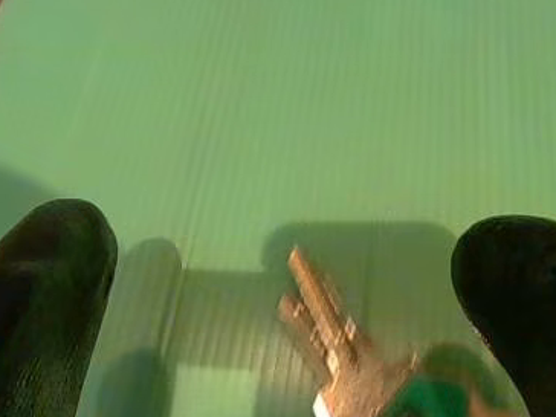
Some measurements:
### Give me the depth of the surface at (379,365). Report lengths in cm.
12.6 cm

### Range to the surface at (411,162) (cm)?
15.2 cm

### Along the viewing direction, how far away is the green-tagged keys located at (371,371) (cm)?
12.5 cm

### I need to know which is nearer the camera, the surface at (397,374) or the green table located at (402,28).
The surface at (397,374)

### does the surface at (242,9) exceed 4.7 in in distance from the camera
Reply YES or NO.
YES

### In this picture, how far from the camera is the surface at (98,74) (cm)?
17.0 cm

